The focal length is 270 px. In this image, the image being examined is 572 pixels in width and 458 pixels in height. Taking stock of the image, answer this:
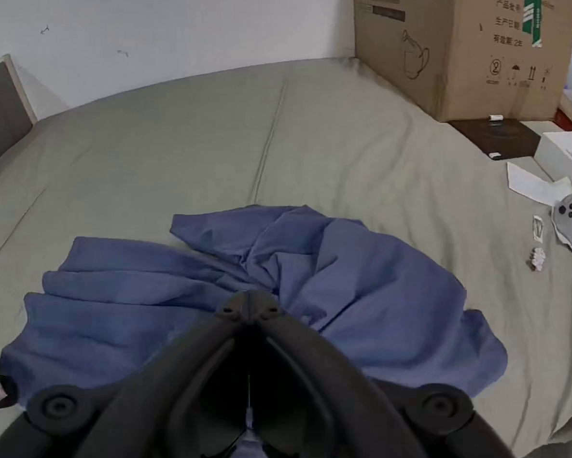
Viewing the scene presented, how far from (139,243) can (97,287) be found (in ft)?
0.267

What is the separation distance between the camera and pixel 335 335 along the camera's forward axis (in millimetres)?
239

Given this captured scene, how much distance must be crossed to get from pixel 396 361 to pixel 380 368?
17 millimetres

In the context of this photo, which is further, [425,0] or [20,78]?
[20,78]

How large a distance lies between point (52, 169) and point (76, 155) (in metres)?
0.076

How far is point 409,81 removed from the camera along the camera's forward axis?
617 millimetres

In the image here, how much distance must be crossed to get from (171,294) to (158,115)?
0.583m

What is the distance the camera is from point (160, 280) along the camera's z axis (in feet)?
0.918

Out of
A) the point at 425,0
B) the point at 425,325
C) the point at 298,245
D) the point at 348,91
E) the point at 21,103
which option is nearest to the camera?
the point at 425,325

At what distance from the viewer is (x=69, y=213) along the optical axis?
395mm

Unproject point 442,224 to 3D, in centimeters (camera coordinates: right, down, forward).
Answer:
(21.6, 0.1, 34.4)

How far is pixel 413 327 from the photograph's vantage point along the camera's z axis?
23.7cm

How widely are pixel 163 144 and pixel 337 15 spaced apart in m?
0.834

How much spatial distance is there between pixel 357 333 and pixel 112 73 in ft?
3.915

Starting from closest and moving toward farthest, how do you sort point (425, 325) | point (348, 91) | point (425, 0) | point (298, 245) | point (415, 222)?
1. point (425, 325)
2. point (298, 245)
3. point (415, 222)
4. point (425, 0)
5. point (348, 91)

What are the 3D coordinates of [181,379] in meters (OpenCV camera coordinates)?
(-0.025, 0.040, 0.061)

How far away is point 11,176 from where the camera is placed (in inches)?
20.26

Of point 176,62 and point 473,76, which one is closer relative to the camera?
point 473,76

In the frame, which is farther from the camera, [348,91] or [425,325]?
[348,91]

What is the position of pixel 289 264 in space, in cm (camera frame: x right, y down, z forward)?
(0.4, 3.8, 28.7)

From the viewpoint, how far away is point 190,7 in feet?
2.329

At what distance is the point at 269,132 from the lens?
1.741 feet

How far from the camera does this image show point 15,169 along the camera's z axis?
0.542 m
